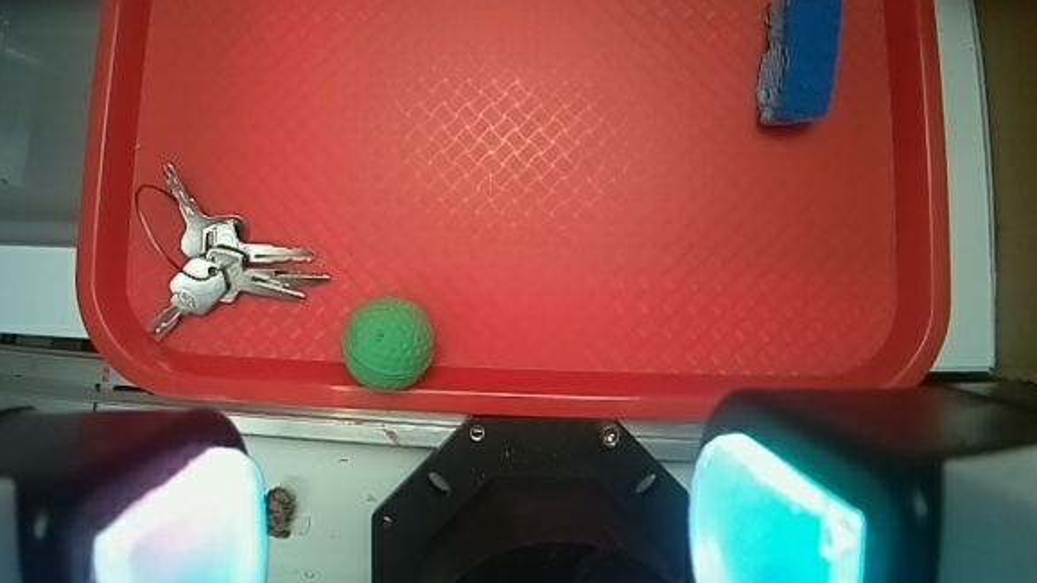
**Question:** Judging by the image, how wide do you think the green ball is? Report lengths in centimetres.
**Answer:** Roughly 4.1 cm.

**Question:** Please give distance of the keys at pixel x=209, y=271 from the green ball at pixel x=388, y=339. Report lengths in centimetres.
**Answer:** Roughly 9.8 cm.

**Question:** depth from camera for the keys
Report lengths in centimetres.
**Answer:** Roughly 28.5 cm.

